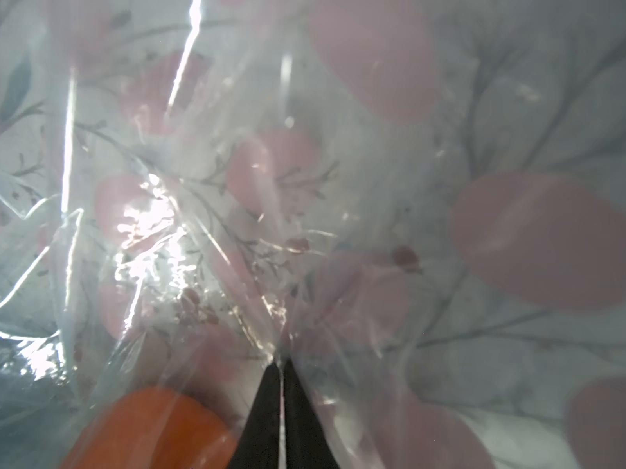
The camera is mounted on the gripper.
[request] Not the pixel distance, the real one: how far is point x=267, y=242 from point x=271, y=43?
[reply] 50 mm.
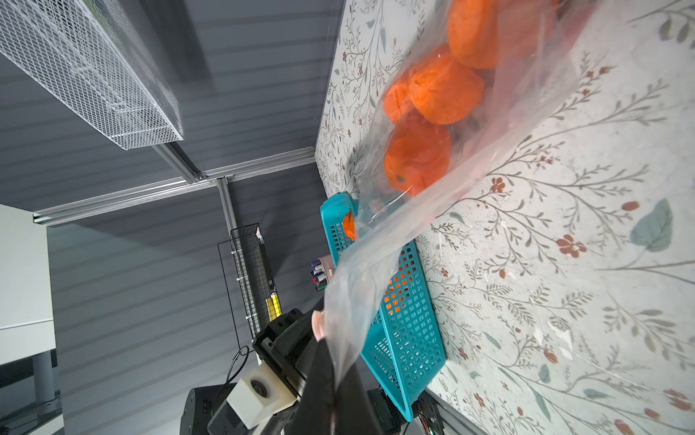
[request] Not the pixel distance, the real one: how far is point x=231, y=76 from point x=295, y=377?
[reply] 587 mm.
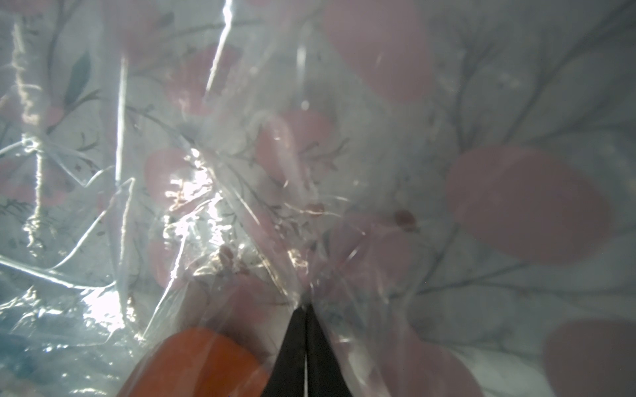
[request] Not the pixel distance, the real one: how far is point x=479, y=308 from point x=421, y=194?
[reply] 42 mm.
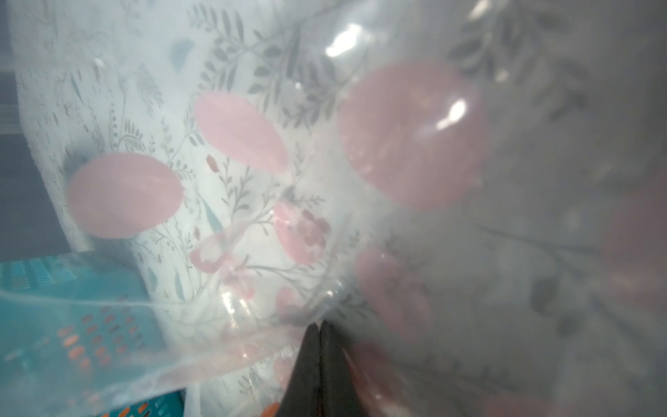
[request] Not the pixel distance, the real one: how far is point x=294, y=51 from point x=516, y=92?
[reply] 60 mm.
